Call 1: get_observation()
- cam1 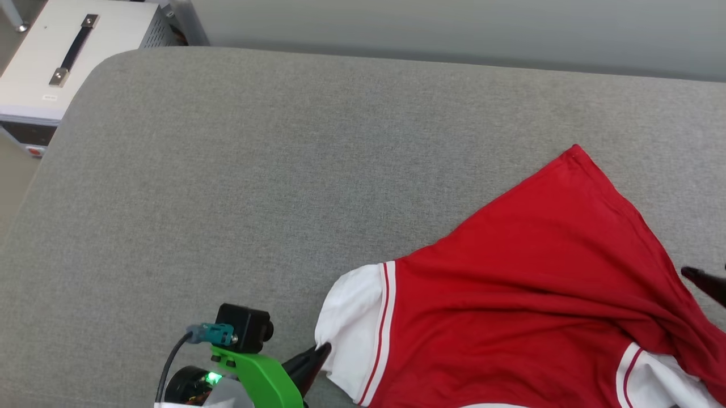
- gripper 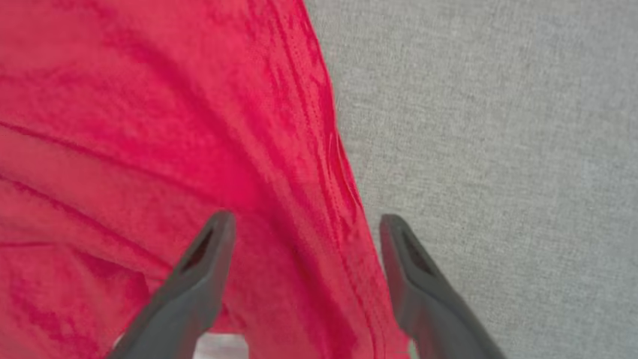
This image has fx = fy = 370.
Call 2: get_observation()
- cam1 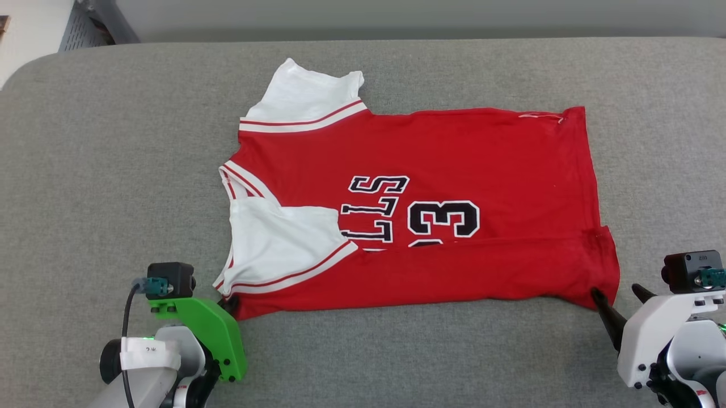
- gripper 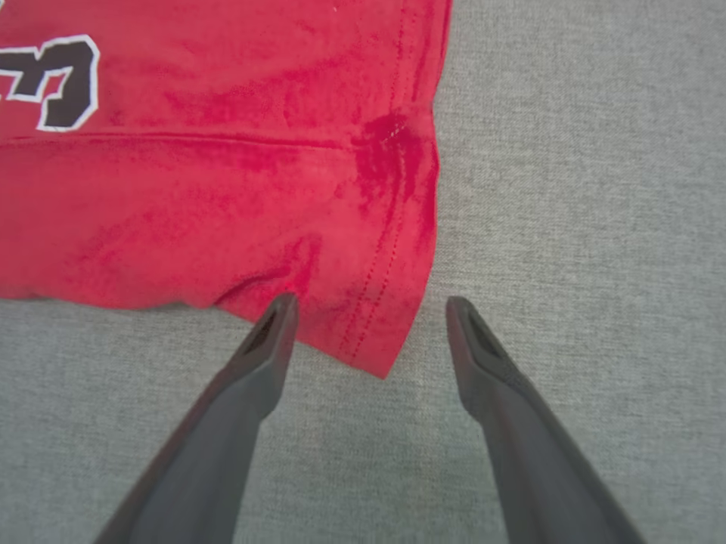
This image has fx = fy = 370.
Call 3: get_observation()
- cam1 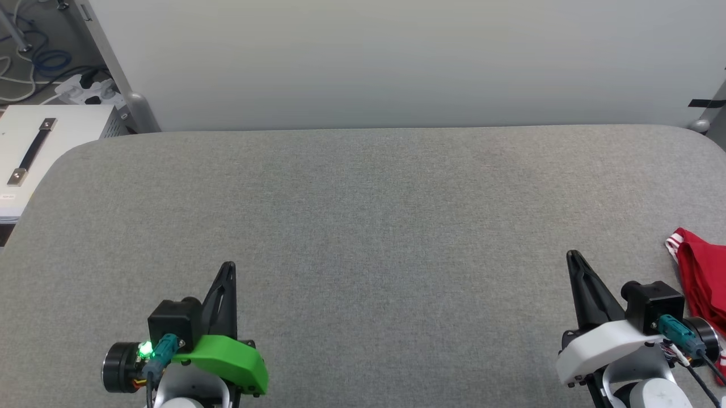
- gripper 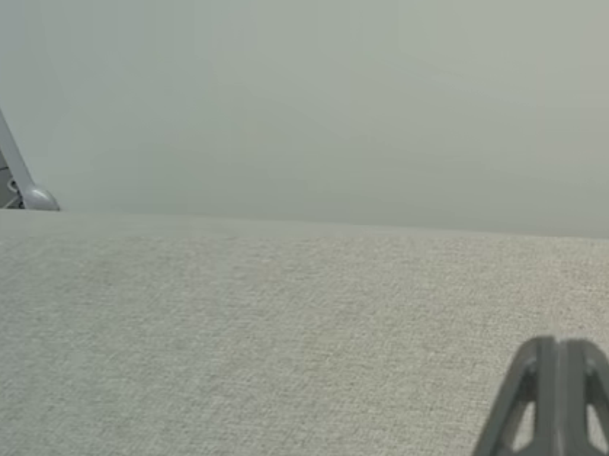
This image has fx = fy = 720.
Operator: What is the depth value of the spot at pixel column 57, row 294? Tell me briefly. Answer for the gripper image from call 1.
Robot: 0.177 meters.
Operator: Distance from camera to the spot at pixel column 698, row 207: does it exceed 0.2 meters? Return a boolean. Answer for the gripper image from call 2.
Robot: false
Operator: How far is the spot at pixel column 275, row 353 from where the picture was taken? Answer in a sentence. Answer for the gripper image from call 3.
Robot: It's roughly 0.369 meters from the lens.
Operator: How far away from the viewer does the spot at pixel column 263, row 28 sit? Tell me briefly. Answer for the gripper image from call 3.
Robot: Around 0.723 meters.
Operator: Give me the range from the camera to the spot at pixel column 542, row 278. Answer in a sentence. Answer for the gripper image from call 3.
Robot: It's 0.395 meters away.
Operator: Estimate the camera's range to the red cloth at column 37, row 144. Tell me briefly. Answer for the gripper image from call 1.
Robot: Looks like 0.170 meters.
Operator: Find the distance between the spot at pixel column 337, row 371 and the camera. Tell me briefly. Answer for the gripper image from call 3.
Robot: Approximately 0.348 meters.
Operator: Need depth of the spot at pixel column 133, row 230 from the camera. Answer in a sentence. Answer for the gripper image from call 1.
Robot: The depth is 0.169 meters.
